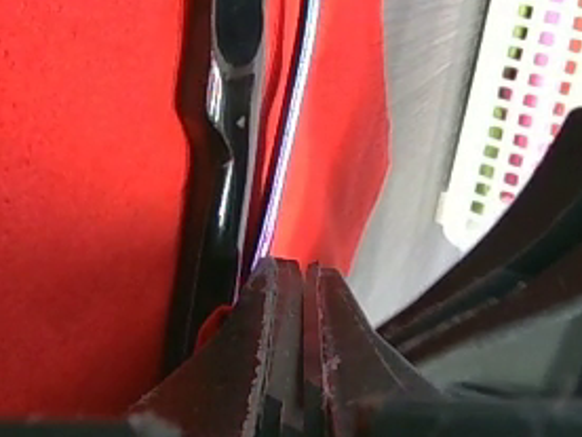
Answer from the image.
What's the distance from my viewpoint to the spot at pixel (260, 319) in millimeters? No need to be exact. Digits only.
110
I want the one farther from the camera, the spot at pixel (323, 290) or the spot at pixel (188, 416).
spot at pixel (323, 290)
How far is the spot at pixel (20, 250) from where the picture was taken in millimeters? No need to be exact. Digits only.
92
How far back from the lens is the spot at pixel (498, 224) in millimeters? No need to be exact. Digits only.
223
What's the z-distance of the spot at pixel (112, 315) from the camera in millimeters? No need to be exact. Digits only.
116
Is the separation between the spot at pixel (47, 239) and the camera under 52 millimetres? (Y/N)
N
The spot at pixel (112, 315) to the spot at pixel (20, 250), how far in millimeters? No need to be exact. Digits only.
27
